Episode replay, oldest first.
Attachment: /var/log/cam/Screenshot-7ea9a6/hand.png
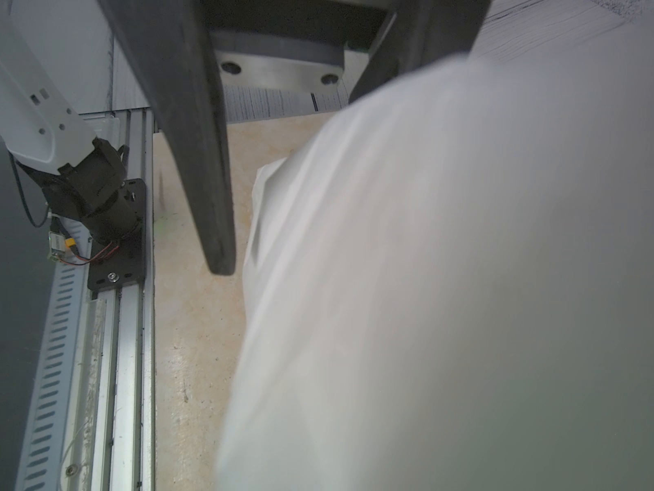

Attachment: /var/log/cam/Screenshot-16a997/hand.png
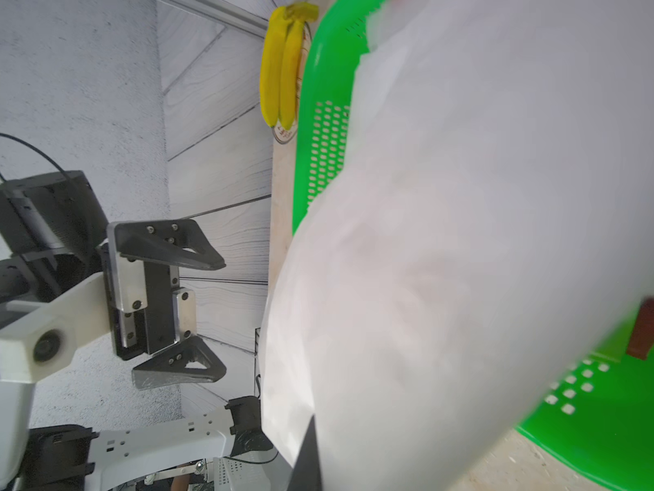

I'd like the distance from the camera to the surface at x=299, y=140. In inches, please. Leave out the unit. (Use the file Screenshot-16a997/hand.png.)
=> 12.6
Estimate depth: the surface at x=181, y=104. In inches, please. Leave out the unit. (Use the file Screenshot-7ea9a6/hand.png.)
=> 2.5
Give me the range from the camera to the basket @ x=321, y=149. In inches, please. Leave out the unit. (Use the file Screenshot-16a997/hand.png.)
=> 12.8
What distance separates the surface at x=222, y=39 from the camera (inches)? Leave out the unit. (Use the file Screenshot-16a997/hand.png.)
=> 24.7
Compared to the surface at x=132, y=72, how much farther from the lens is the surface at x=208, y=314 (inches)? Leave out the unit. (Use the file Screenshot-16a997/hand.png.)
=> 5.3
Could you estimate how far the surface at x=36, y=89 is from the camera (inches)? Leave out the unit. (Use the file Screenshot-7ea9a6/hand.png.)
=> 10.9
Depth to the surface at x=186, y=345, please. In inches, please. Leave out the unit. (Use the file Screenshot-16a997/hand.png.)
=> 10.3
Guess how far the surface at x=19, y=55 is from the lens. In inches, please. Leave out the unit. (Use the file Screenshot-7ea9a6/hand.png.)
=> 10.5
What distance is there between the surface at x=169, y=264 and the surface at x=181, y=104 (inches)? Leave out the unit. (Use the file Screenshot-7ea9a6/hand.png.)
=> 16.5
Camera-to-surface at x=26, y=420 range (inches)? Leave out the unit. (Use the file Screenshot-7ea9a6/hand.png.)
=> 12.3
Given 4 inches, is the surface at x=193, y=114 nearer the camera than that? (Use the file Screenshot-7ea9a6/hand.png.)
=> yep
